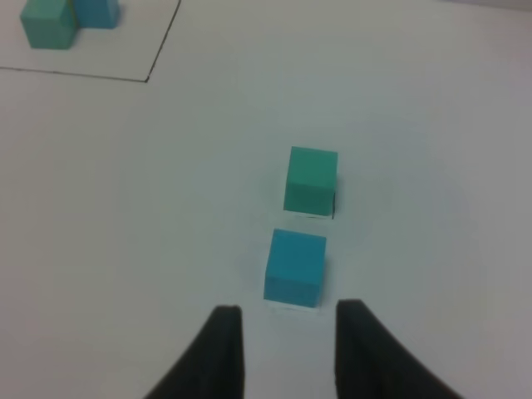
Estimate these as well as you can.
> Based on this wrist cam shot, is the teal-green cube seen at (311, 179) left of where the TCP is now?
no
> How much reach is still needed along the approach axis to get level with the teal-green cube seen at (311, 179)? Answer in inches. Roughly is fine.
11in
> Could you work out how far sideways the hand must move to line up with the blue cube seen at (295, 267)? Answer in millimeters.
right 24mm
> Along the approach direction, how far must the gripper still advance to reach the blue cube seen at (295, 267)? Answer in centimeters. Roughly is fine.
22cm
